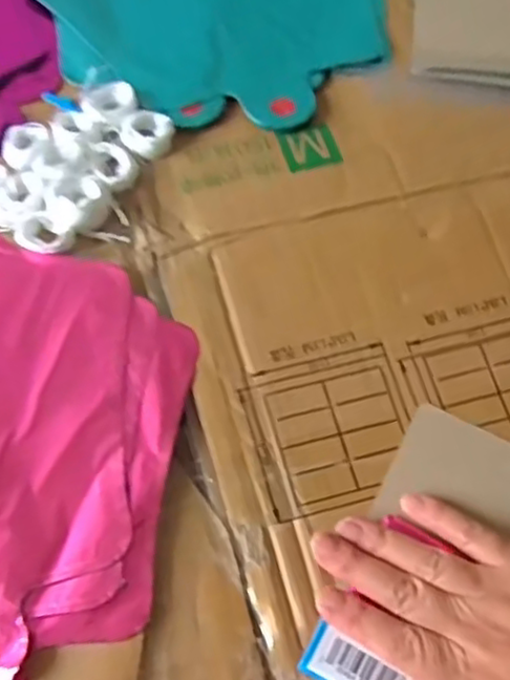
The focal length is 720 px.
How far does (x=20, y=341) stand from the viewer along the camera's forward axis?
0.382 metres

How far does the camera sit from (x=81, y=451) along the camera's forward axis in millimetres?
355

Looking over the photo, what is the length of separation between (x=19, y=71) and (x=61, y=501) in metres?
0.287

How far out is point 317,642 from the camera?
315 mm

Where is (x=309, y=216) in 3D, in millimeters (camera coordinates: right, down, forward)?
(31, -68, 426)

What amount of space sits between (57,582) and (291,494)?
12.0 centimetres

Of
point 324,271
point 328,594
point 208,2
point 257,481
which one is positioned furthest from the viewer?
point 208,2

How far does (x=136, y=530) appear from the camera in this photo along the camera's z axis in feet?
1.109

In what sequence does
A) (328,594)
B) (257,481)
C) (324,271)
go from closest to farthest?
(328,594), (257,481), (324,271)

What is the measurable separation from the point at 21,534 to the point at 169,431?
0.087m

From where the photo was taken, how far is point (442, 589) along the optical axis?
0.316 metres

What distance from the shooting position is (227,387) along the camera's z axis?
0.377 metres

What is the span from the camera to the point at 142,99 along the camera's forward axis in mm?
462

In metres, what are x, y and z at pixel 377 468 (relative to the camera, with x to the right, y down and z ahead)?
(0.062, 0.066, 0.360)

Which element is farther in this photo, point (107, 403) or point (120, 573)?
point (107, 403)

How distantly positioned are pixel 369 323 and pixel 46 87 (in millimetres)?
256

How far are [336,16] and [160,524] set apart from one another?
363mm

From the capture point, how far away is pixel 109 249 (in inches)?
16.37

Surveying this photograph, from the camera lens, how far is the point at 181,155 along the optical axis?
0.449 m

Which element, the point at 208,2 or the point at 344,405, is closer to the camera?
the point at 344,405

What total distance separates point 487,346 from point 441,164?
4.71 inches

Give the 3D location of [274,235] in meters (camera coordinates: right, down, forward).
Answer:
(0.011, -0.057, 0.420)

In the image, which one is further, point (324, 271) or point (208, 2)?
point (208, 2)
